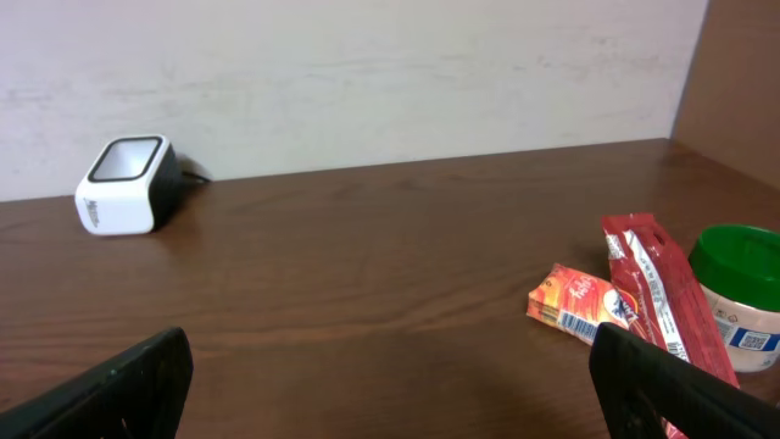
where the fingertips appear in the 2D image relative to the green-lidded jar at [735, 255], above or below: below
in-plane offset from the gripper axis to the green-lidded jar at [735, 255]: right: 22.8 cm, then down: 5.8 cm
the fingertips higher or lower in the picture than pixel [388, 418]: higher
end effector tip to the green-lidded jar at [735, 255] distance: 28.1 cm
